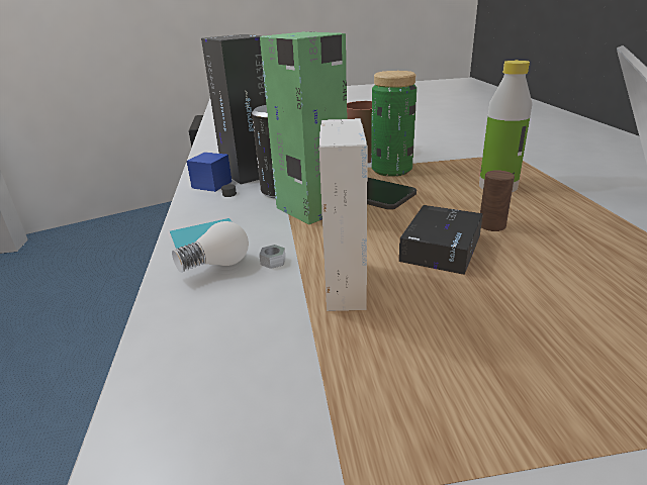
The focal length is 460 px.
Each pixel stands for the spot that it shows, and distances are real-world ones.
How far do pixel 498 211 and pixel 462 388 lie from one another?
0.264 meters

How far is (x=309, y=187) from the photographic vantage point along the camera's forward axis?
21.93 inches

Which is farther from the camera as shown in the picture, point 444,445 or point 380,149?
point 380,149

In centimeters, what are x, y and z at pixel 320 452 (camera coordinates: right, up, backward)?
(-0.2, -13.4, -29.1)

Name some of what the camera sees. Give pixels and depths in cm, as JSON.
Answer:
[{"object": "bulb", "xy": [213, 248], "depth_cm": 46.9}, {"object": "cylinder", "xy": [496, 199], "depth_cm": 52.3}, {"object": "box", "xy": [236, 98], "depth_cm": 65.9}, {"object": "jar", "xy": [393, 122], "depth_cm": 67.3}]

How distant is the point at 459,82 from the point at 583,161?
766mm

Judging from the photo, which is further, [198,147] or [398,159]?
[198,147]

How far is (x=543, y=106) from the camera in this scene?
109.2 centimetres

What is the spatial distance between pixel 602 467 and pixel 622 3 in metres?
0.917

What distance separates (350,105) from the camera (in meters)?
0.794

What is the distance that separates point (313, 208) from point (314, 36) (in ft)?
0.646

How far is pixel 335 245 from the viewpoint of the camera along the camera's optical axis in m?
0.386

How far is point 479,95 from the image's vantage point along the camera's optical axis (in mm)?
1235

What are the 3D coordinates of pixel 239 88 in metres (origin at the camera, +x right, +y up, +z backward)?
(-0.121, 0.221, -0.656)

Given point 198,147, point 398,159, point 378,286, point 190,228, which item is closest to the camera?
point 378,286

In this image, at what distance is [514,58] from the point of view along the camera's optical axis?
48.66 inches

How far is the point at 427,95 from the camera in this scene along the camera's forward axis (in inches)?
49.75

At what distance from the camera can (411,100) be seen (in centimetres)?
66.6
